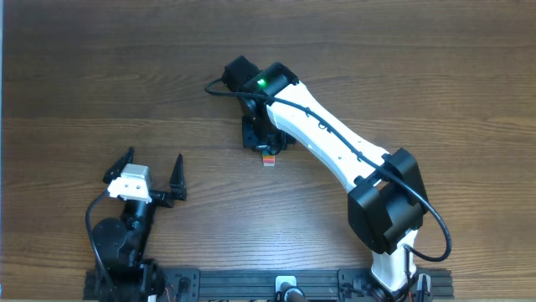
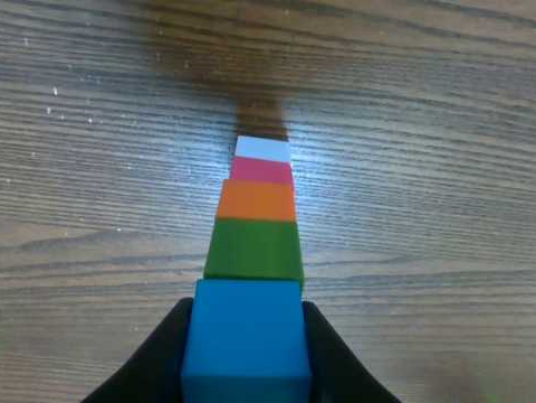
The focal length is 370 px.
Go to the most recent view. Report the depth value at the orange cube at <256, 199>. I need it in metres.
0.122

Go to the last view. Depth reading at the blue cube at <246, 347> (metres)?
0.075

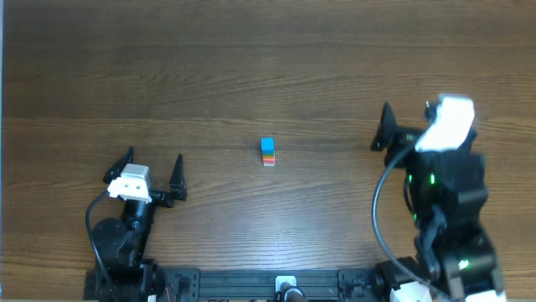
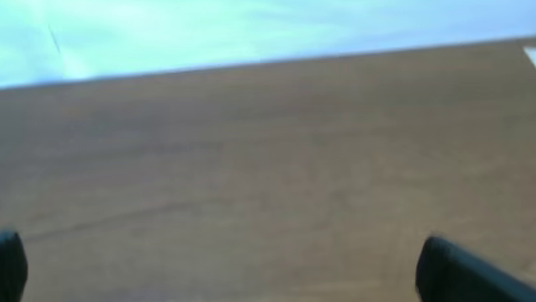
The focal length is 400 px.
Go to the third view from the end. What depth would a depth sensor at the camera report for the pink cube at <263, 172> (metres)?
0.145

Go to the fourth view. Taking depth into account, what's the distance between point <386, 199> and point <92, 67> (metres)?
0.478

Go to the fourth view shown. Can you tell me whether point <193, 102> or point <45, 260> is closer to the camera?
point <45, 260>

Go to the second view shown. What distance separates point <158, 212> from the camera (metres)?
0.202

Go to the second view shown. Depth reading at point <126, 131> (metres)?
0.178

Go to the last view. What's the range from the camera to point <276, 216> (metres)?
0.479

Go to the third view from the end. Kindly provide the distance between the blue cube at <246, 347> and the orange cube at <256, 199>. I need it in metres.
0.056

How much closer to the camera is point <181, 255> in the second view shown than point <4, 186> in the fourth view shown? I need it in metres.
0.270

